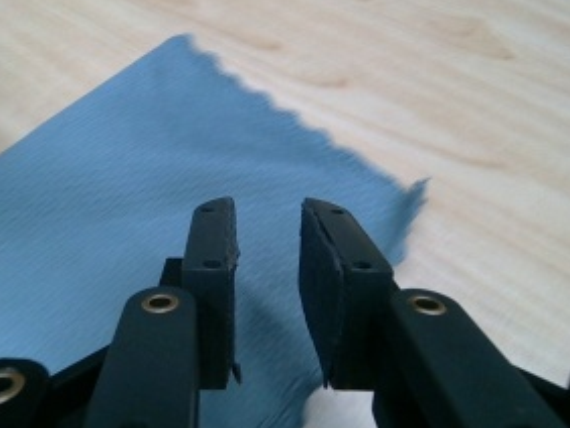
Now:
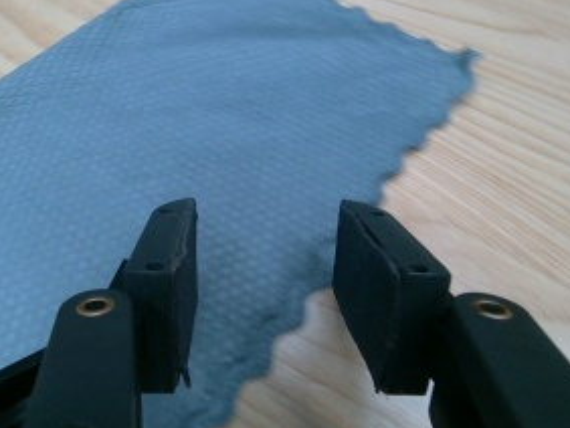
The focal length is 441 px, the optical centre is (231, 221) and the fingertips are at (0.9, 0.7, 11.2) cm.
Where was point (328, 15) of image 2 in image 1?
[289, 138]
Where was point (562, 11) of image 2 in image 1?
[524, 140]
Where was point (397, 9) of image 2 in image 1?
[362, 129]
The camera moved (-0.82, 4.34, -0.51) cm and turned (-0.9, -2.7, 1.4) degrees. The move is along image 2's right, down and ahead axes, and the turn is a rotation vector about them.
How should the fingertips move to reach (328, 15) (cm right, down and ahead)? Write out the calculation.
Same point in image 1: (289, 138)
Lens distortion: small
Corrected for the turn = (289, 138) rotated by (0.9, 2.7, -1.4) degrees = (308, 129)
Shift in y = 129 - 15 = 114 px
Pixels from centre = 129 - 221 = -92 px
Depth = (focal length * move down - pixels from centre * move ahead) / shift = (441 * 4.34 - (-92) * (-0.51)) / 114 = (1913.94 - 46.92) / 114 = 1867.02 / 114 = 16.4 cm
Right of the camera = (x - centre x) * depth / focal length = (328 - 231) * 16.4 / 441 = 3.6 cm
Down from the camera = (y - centre y) * depth / focal length = (15 - 221) * 16.4 / 441 = -7.7 cm
From the fingertips = (right, down, depth) - fingertips = (3.6, -7.7, 16.4) - (0.9, 0.7, 11.2) = (2.7, -8.4, 5.2) cm
If I closed now, would that point be between the fingertips? no
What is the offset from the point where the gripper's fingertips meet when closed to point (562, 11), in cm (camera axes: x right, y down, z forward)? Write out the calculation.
Same point in image 1: (524, 140)
Lens distortion: small
Corrected for the turn = (524, 140) rotated by (0.9, 2.7, -1.4) degrees = (554, 122)
Shift in y = 122 - 11 = 111 px
Pixels from centre = 122 - 221 = -99 px
Depth = (focal length * move down - pixels from centre * move ahead) / shift = (441 * 4.34 - (-99) * (-0.51)) / 111 = (1913.94 - 50.49) / 111 = 1863.45 / 111 = 16.8 cm
Right of the camera ~ 12.8 cm
Down from the camera ~ -8.1 cm
From the fingertips = (right, down, depth) - fingertips = (12.8, -8.1, 16.8) - (0.9, 0.7, 11.2) = (11.9, -8.8, 5.6) cm
If I closed now, would that point be between the fingertips? no
